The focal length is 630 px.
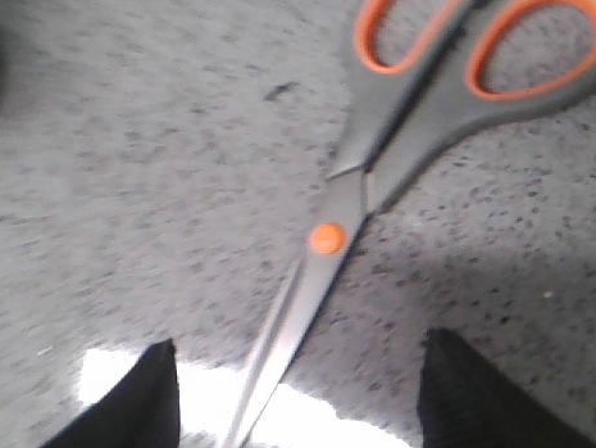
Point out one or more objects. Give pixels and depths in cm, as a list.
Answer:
- scissors [401, 136]: 19.6 cm

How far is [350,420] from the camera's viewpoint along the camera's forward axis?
0.651ft

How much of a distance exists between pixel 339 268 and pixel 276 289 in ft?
0.075

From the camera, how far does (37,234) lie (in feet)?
0.765

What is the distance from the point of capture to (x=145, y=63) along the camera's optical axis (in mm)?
232

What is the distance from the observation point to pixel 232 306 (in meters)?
0.212

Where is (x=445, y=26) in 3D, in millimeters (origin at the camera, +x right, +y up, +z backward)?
(46, 62, -196)

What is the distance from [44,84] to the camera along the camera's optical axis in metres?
0.241

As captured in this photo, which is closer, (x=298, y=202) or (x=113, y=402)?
(x=113, y=402)

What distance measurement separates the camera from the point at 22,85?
24.4cm

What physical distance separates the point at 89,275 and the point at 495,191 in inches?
5.61

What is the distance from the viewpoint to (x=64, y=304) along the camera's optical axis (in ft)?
0.744

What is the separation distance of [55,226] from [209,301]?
6.6cm

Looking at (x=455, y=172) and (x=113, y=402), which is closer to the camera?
(x=113, y=402)

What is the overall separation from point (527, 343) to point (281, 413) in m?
0.080

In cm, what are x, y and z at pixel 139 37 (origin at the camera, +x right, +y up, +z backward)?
(-5.9, 6.9, -23.4)

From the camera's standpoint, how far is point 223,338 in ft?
0.693

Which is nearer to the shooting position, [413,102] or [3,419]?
[413,102]
